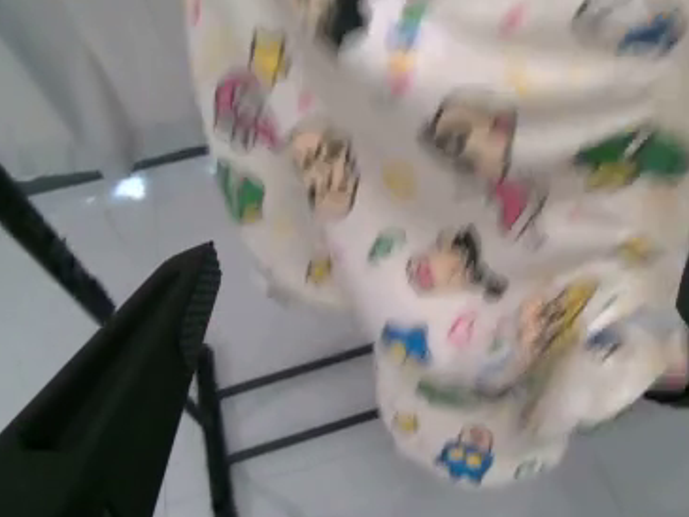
The spot at pixel <338, 416> — depth in m? Round it.
1.2 meters
The spot at pixel <99, 159> — depth in m? Round it.
1.6 meters
The spot at pixel <157, 50> — depth in m? Round it.
1.5 meters
The spot at pixel <327, 357> — depth in m? Round it.
1.3 meters
The spot at pixel <55, 353> — depth in m? Round it.
1.4 meters
The spot at pixel <68, 108> — depth in m? Round it.
1.5 meters
